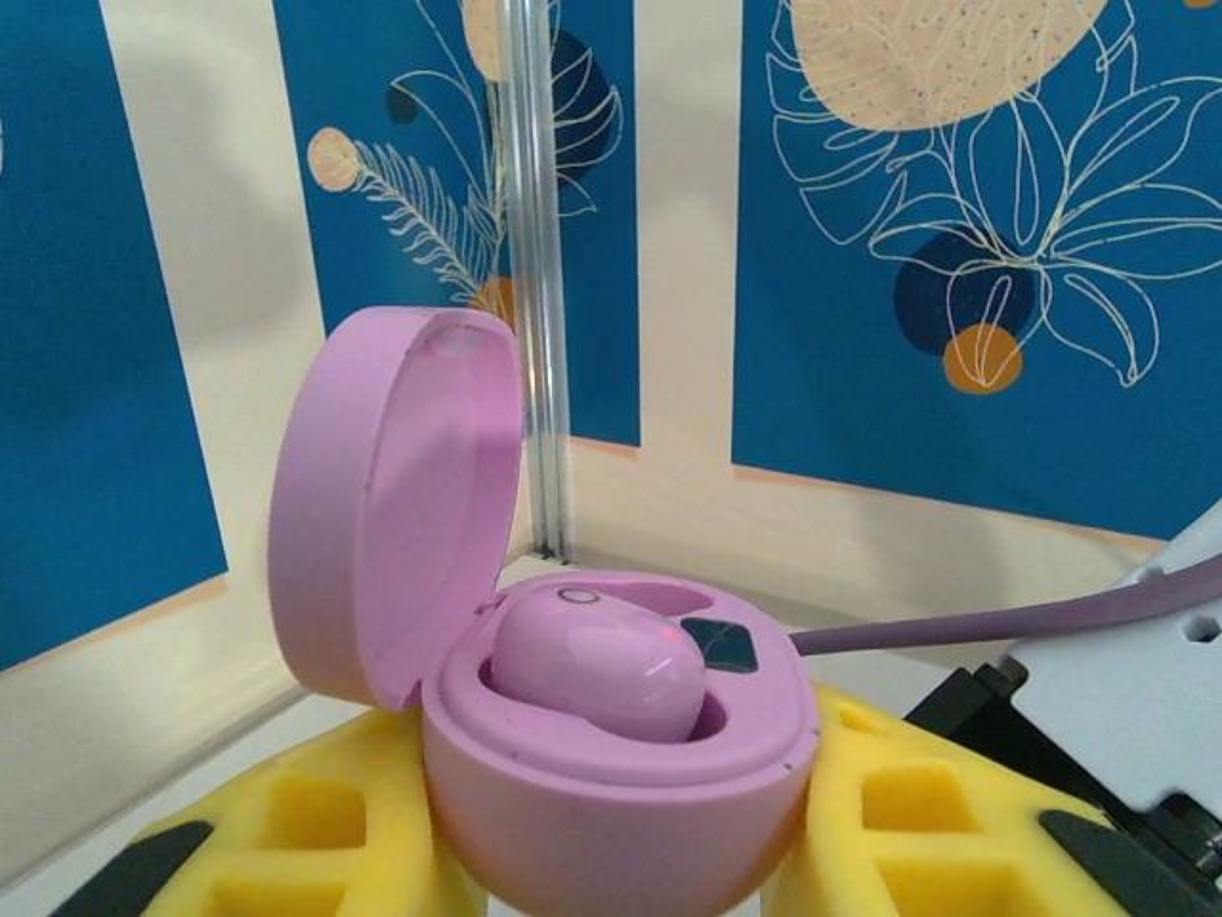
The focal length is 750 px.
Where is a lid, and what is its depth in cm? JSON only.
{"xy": [401, 453], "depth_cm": 8.4}
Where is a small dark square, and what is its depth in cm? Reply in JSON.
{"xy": [728, 648], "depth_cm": 8.3}
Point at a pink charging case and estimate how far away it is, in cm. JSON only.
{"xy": [575, 820], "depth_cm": 5.7}
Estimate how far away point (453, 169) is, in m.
0.739
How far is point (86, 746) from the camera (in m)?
0.527
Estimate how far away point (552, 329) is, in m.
0.859
